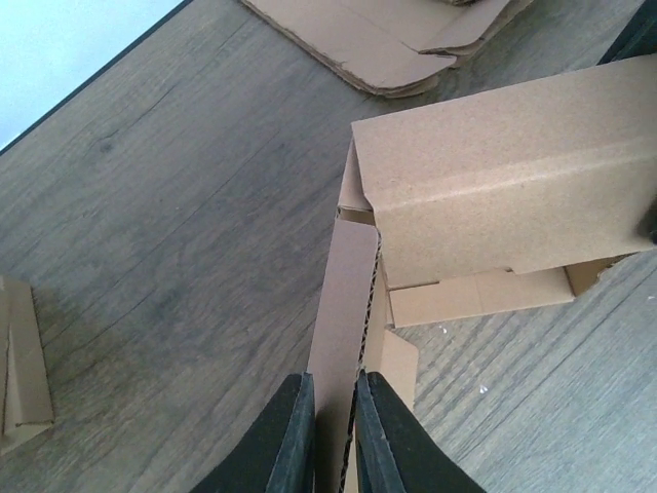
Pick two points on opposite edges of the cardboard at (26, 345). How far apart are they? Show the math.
Physical span ≈ 13.4 cm
Endpoints: (26, 285), (26, 440)
Apparent span = 440 − 285 = 155 px
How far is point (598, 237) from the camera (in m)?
0.120
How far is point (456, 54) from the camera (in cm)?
34.8
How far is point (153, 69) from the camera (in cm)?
44.0
